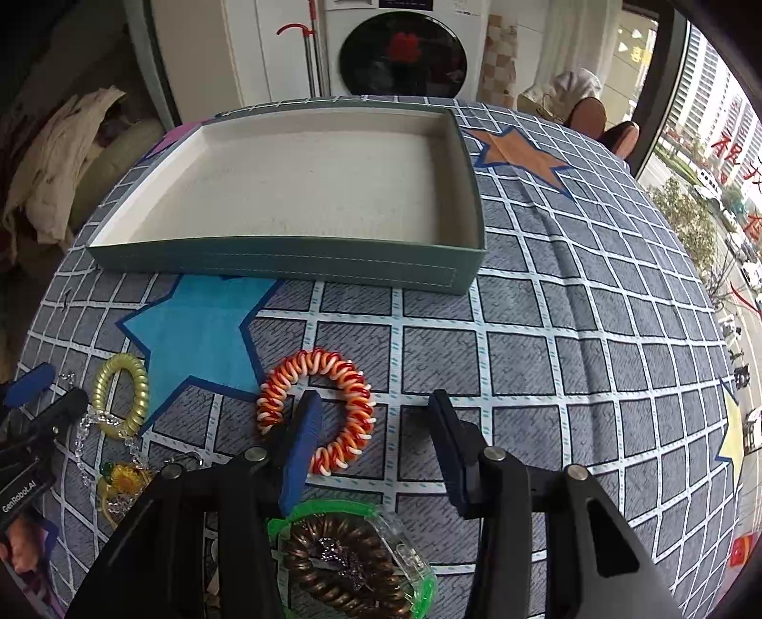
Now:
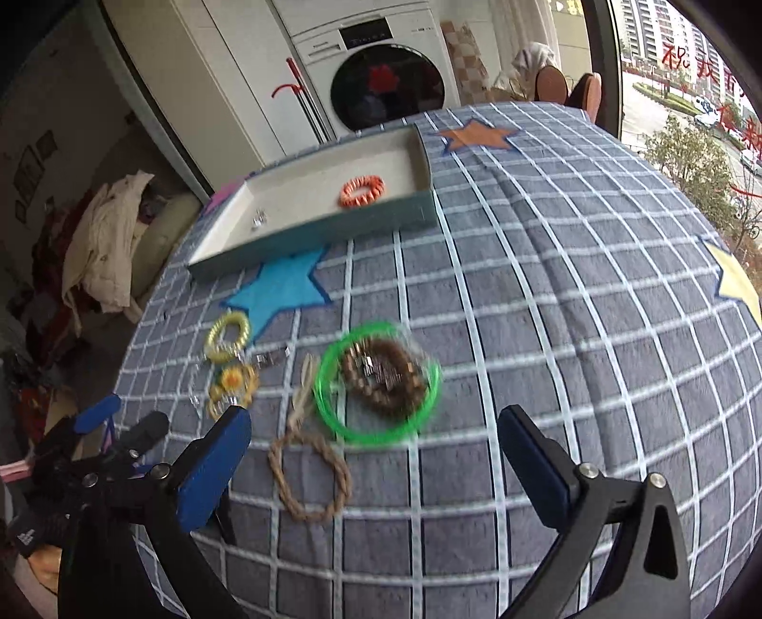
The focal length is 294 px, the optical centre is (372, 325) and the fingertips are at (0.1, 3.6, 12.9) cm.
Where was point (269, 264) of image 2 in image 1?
[190, 278]
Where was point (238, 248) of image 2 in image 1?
[150, 242]
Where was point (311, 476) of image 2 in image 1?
out of view
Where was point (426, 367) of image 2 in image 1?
[417, 581]
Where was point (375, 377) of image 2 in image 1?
[336, 565]
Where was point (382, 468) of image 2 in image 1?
out of view
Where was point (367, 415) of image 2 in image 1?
[320, 604]
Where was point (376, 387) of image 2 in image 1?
[337, 580]
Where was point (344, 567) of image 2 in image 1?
out of view
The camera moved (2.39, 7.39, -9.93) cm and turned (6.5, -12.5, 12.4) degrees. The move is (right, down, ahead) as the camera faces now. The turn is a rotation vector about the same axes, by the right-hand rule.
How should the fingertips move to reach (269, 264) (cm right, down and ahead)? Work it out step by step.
In image 1: (190, 278)
Lens distortion: large, but it mostly cancels out here
Corrected for the turn = (190, 278) rotated by (-6.5, 12.5, -12.4) degrees = (268, 344)
Parallax in y = 344 − 264 = 80 px
Pixels from centre = 344 − 325 = 19 px
Depth = (focal length × move down − pixels from centre × move ahead) ÷ parallax = (294 × 7.39 − 19 × (-9.93)) ÷ 80 = (2172.66 − (-188.67)) ÷ 80 = 2361.33 ÷ 80 = 29.5 cm
Right of the camera ≈ -11.0 cm
Down from the camera ≈ -6.5 cm
From the fingertips = (right, down, depth) − fingertips = (-11.0, -6.5, 29.5) − (0.1, 3.6, 12.9) = (-11.1, -10.1, 16.6) cm
Between the fingers? no
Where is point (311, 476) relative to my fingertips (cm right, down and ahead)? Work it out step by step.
In image 1: out of view, so can't triangulate
Depth ≈ 15.4 cm
Right of the camera ≈ -3.6 cm
Down from the camera ≈ 8.9 cm
From the fingertips = (right, down, depth) − fingertips = (-3.6, 8.9, 15.4) − (0.1, 3.6, 12.9) = (-3.7, 5.3, 2.5) cm
Between the fingers? no
